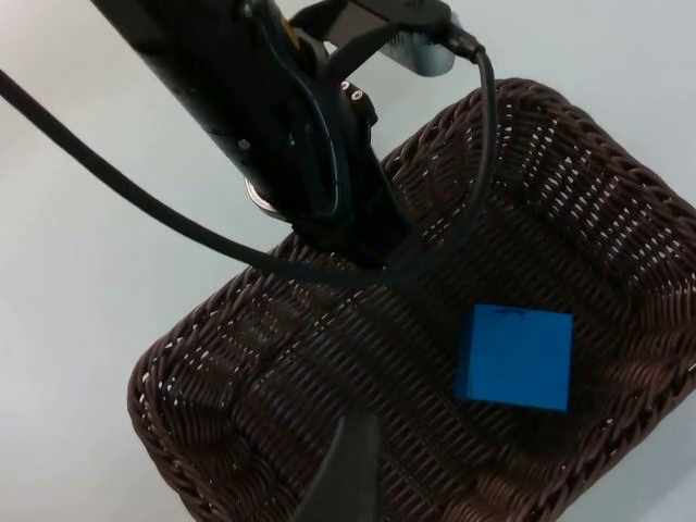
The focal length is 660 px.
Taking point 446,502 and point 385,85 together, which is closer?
point 446,502

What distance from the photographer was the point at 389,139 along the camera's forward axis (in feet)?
1.480

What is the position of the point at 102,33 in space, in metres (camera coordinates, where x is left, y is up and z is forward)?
(0.178, 0.180, 0.489)

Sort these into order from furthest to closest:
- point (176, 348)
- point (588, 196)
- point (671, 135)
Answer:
point (671, 135), point (588, 196), point (176, 348)

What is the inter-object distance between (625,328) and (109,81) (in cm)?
38.4

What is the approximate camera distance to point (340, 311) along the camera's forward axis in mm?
408

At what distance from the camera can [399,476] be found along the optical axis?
37.8 centimetres

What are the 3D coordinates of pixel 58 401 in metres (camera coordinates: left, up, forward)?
(0.176, -0.075, 0.408)

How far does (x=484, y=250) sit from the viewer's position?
416mm

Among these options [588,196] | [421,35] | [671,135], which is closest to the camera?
[421,35]

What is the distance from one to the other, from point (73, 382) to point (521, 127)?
12.31 inches

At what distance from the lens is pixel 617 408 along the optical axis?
33.3cm

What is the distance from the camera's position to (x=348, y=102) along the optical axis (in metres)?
0.305

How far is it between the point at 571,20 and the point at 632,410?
0.290m

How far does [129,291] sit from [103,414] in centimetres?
7.8

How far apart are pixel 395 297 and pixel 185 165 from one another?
0.171m

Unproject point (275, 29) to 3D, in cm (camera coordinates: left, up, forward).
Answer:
(2.7, 9.4, 25.0)

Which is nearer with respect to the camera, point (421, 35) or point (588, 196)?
point (421, 35)

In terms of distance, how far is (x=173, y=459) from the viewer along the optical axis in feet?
1.076

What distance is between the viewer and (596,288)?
406 mm

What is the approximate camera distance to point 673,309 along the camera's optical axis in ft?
1.215

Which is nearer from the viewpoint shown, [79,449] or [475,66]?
[79,449]

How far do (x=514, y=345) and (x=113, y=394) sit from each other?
241mm
